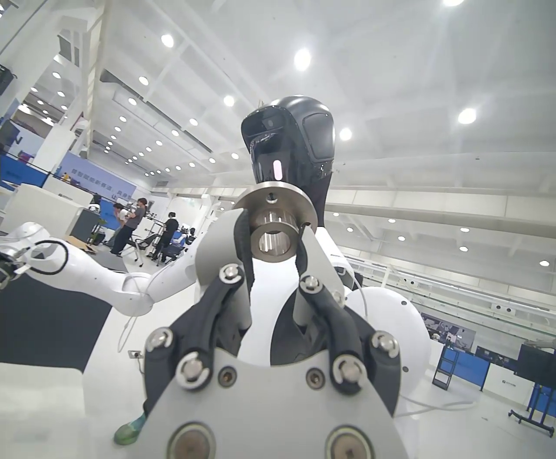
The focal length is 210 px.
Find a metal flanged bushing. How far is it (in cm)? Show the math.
Position in the image: (279, 207)
Edges: (264, 182), (292, 255)
Size in the image = sqrt((292 - 264)^2 + (255 - 182)^2) = 78 px
Actual size ≈ 5.0 cm
Distance = focal length * actual size / size in the image = 210 * 5.0 / 78 = 13.5 cm
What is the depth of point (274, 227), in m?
0.127
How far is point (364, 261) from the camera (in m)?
8.266
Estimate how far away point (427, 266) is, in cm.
730.1
